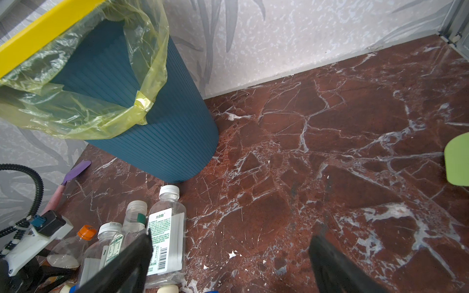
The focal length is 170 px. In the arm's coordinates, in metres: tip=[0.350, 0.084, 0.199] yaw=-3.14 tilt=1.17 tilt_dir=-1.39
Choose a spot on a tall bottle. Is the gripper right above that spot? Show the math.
Tall bottle: pixel (166, 218)
Where the gripper would land: (279, 268)
Error right in the image ≈ -0.182 m
Error up in the image ≈ 0.076 m
Image right, in the arm's axes = (cos(yaw), sin(yaw)) = (cos(-3.14), sin(-3.14)) = (-1.000, -0.002)
Image up, in the arm's axes = (-sin(yaw), cos(yaw)) = (0.002, -1.000)
Move = error right · image right + error up · image up = -0.182 · (-1.000, -0.002) + 0.076 · (0.002, -1.000) = (0.182, -0.076) m
New position = tip + move = (0.350, 0.084) + (0.182, -0.076) = (0.532, 0.008) m
Distance to move = √(0.182² + (-0.076)²) = 0.197 m
Lined up (within 0.02 m)? 0.197 ≥ 0.02, so no
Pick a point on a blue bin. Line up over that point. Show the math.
Blue bin: pixel (170, 148)
Where the gripper would land: (279, 268)
Error right in the image ≈ -0.147 m
Error up in the image ≈ 0.169 m
Image right, in the arm's axes = (cos(yaw), sin(yaw)) = (cos(-3.14), sin(-3.14)) = (-1.000, -0.002)
Image up, in the arm's axes = (-sin(yaw), cos(yaw)) = (0.002, -1.000)
Move = error right · image right + error up · image up = -0.147 · (-1.000, -0.002) + 0.169 · (0.002, -1.000) = (0.147, -0.169) m
New position = tip + move = (0.350, 0.084) + (0.147, -0.169) = (0.497, -0.085) m
Distance to move = √(0.147² + (-0.169)²) = 0.224 m
Lined up to begin with (within 0.02 m)? 0.224 ≥ 0.02, so no
